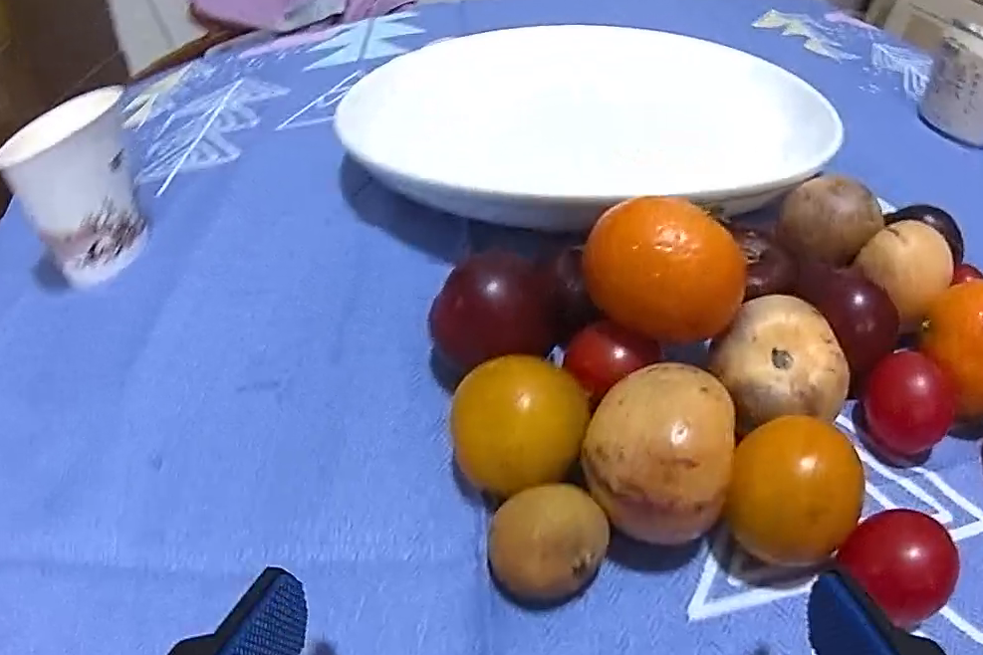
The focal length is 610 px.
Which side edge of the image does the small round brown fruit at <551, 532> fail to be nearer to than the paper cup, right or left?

Left

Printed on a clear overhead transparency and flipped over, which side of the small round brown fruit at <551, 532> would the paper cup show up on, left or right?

Right

